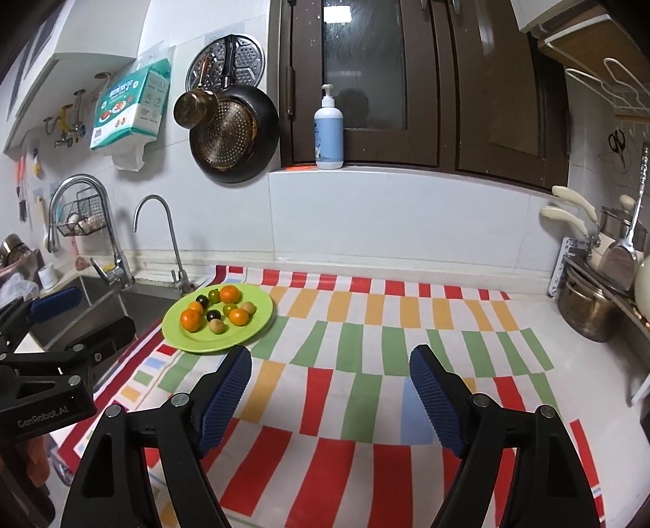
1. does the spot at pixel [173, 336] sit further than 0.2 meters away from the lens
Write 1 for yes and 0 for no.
1
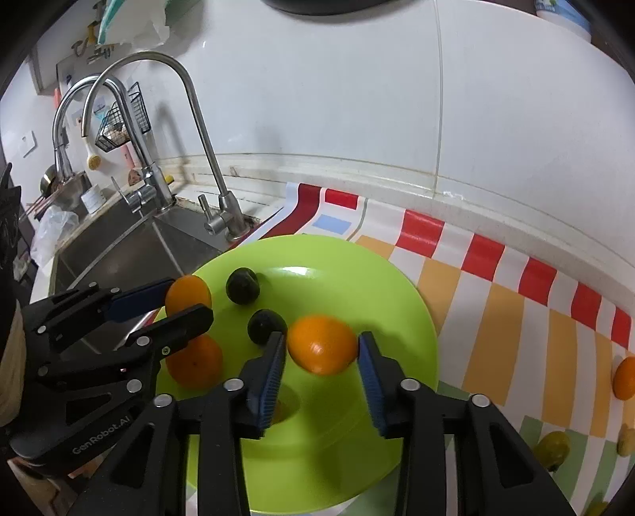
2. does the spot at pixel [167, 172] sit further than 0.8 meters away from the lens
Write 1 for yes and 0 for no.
0
